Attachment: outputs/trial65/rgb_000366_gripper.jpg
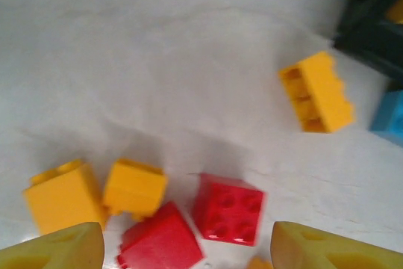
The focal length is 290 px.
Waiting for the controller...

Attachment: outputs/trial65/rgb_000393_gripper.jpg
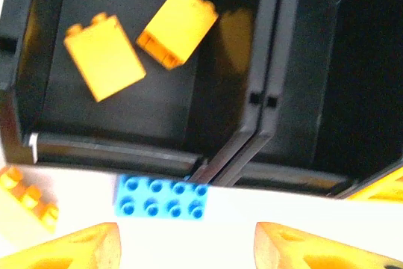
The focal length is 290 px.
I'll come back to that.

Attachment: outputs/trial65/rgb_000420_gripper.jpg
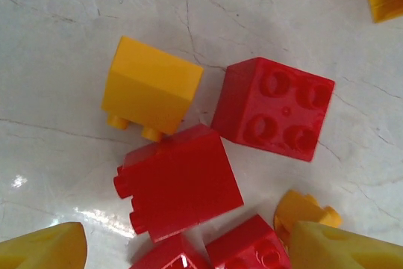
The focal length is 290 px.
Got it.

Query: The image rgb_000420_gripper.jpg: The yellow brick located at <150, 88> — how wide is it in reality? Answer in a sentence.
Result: The physical width of the yellow brick located at <150, 88> comes out to 0.032 m.
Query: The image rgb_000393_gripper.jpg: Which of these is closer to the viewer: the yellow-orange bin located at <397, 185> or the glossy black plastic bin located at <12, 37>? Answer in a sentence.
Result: Of the yellow-orange bin located at <397, 185> and the glossy black plastic bin located at <12, 37>, the camera is closer to the glossy black plastic bin.
